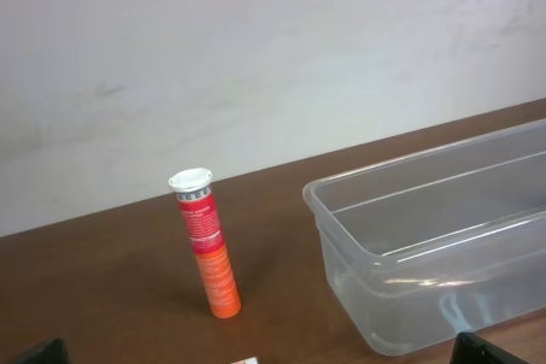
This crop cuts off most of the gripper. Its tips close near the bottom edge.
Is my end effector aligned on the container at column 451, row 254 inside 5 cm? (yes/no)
No
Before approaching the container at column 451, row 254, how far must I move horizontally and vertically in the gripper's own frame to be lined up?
Right 11.4 cm and down 5.2 cm
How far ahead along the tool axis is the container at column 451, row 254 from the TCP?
13.3 cm
